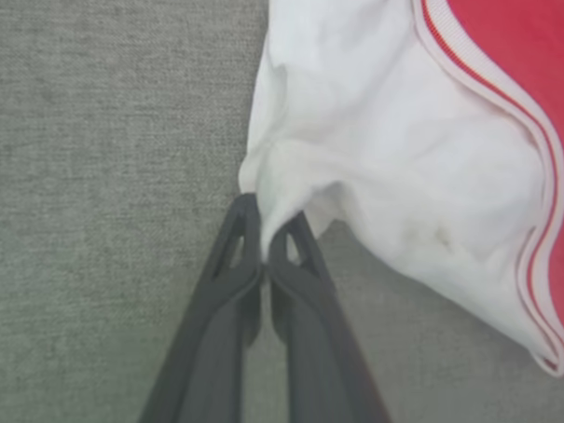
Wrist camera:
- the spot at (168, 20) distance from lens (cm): 13.9
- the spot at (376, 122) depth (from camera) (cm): 14.4
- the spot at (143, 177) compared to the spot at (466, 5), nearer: spot at (143, 177)
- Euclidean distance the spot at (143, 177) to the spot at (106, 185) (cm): 1.0
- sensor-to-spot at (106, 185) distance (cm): 12.7
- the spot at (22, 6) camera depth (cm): 12.9
